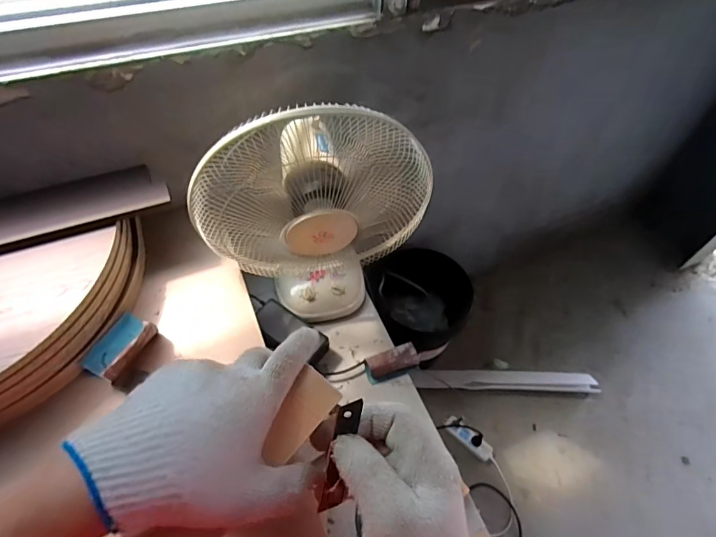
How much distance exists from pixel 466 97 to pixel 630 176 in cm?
107.3

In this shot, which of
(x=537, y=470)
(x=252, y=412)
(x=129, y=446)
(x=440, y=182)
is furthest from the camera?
(x=537, y=470)

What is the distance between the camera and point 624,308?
1.758 metres

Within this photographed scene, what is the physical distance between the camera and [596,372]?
1608mm

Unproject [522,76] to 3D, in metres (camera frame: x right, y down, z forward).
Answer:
(0.443, -0.517, 1.134)

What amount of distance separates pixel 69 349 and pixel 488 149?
45.57 inches

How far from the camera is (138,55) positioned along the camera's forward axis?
71.0 cm

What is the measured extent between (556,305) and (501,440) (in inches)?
25.13

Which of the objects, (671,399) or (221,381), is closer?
(221,381)

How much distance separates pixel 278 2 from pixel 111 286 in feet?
1.962

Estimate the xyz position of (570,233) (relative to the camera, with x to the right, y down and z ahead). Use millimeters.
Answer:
(944, -155, 1877)

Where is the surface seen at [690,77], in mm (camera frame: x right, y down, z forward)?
(1131, -649, 1434)

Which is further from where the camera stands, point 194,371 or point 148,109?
point 148,109

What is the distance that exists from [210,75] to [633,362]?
1.721 meters

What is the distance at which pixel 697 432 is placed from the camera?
1482 mm

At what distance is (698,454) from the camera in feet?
4.735

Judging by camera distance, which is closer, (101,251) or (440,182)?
(101,251)

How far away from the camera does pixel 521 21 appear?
999 mm

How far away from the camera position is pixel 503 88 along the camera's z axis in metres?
1.135

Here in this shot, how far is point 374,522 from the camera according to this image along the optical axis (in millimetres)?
246

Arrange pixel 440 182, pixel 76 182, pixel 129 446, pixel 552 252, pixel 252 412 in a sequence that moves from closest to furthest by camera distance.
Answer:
pixel 129 446
pixel 252 412
pixel 76 182
pixel 440 182
pixel 552 252

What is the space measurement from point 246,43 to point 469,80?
0.564 m

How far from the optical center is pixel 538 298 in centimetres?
176.8
